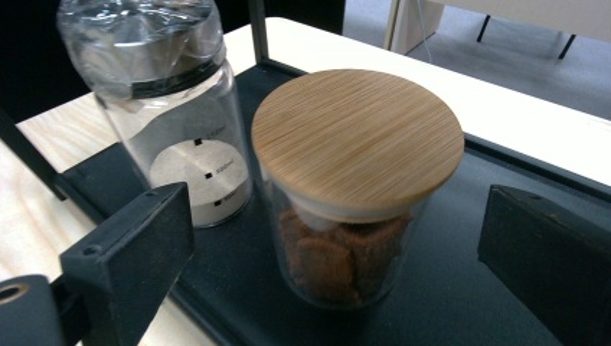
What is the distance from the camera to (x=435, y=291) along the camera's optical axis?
152mm

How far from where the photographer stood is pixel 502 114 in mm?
271

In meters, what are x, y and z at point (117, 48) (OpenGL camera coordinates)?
(-0.061, 0.040, -0.101)

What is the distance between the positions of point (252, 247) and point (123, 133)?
0.277 ft

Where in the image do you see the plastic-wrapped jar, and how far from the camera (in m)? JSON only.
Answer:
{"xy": [169, 108], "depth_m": 0.120}

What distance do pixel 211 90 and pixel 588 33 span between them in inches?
59.88

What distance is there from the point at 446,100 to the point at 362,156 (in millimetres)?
232

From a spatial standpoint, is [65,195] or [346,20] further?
[346,20]

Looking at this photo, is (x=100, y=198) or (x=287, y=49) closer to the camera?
(x=100, y=198)

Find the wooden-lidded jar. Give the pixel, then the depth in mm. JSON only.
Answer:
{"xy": [353, 188], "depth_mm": 84}

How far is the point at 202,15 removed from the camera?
0.116 metres

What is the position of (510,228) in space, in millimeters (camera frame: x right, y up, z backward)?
(53, -14, -80)

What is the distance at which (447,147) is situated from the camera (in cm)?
9.4

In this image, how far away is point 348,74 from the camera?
0.122m

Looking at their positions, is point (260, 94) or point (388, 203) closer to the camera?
point (388, 203)

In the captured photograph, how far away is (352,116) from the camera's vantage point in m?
0.104

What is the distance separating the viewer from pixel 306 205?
3.63 inches

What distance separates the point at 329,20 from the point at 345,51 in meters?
1.065

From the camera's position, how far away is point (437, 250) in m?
0.167
